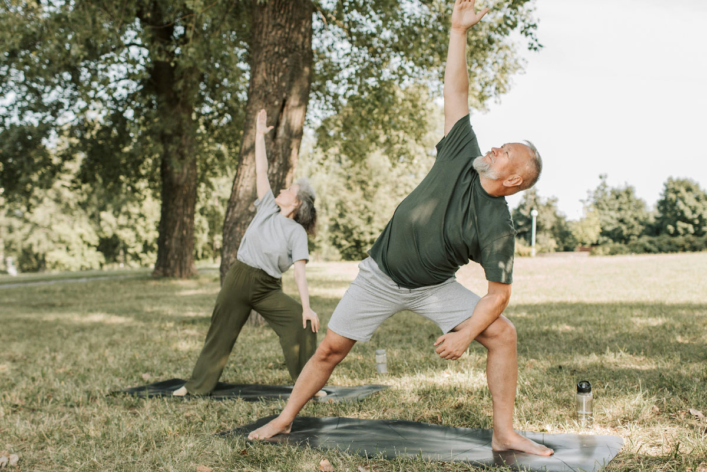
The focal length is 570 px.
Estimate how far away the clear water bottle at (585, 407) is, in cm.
394.1
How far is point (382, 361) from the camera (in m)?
5.65
